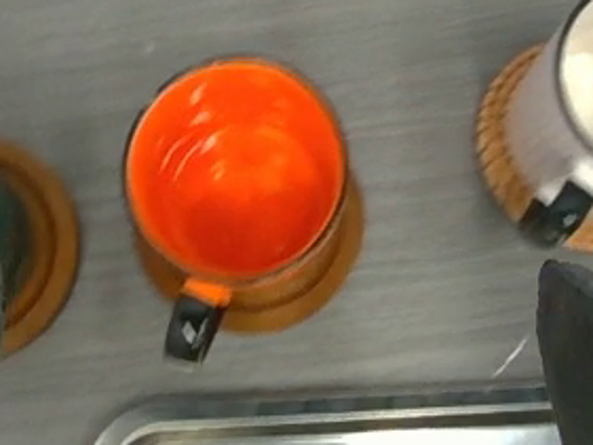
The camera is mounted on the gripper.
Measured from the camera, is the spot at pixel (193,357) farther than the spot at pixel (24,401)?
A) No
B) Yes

A) No

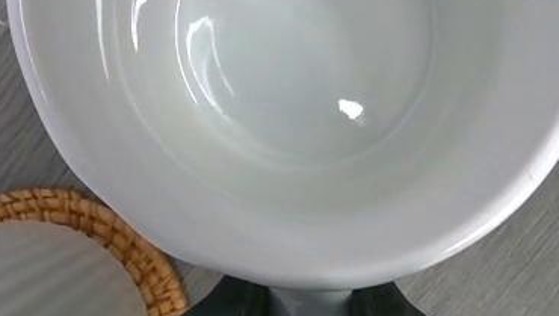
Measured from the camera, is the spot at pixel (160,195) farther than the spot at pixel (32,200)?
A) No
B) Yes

A) No

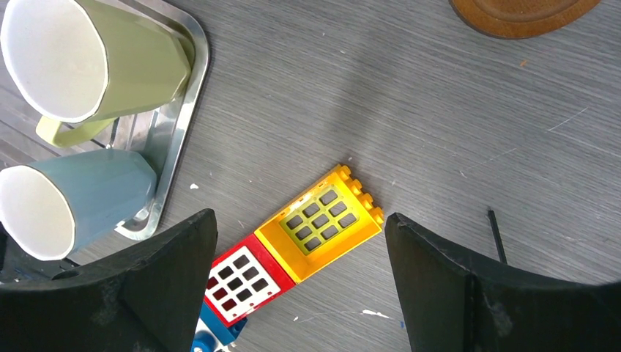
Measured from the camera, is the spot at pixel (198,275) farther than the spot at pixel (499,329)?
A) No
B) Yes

B) Yes

